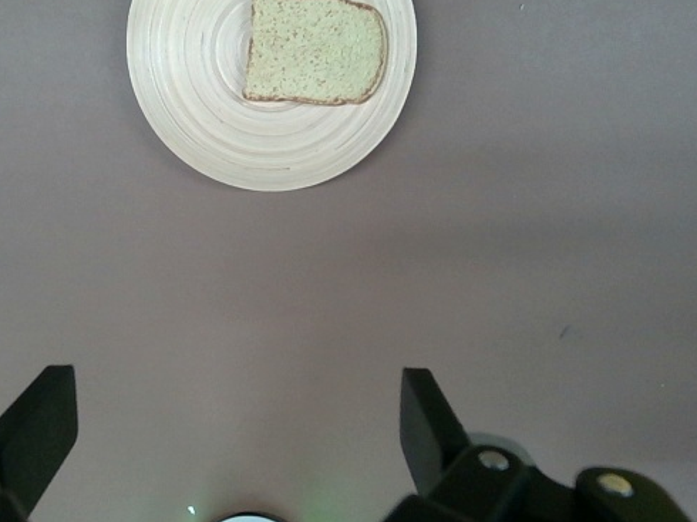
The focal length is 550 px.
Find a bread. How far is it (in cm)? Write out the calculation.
Position in the image: (317, 44)
Edges: (251, 43), (385, 56)
Size in the image = sqrt((385 - 251)**2 + (56 - 43)**2) = 135 px
True size ~ 14.0 cm
Depth = focal length * true size / size in the image = 550 * 14.0 / 135 = 57.0 cm
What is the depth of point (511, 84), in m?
0.60
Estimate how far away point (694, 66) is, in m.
0.58
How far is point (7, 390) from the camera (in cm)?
69.4
